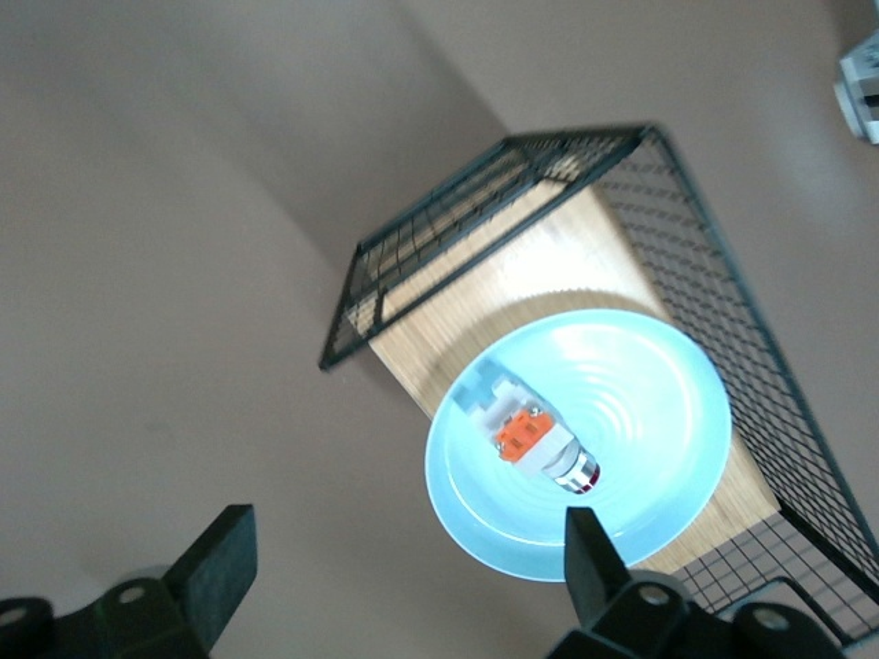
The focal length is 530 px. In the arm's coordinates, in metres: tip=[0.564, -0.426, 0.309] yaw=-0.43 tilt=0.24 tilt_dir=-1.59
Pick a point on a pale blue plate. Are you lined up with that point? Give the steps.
Pale blue plate: pixel (636, 390)
Spot straight below the gripper: (399, 360)
Gap right in the image ≈ 0.143 m
Gap up in the image ≈ -0.025 m
Image right, in the arm's axes = (cos(yaw), sin(yaw)) = (cos(-0.43), sin(-0.43)) = (0.909, -0.417)
Image up, in the arm's axes = (-sin(yaw), cos(yaw)) = (0.417, 0.909)
Move = gap right × image right + gap up × image up = 0.143 × (0.909, -0.417) + (-0.025) × (0.417, 0.909) = (0.120, -0.082) m
New position = tip + move = (0.564, -0.426) + (0.120, -0.082) = (0.684, -0.508) m
Distance to move = √(0.120² + (-0.082)²) = 0.145 m
Lined up (within 0.02 m)? 0.145 ≥ 0.02, so no
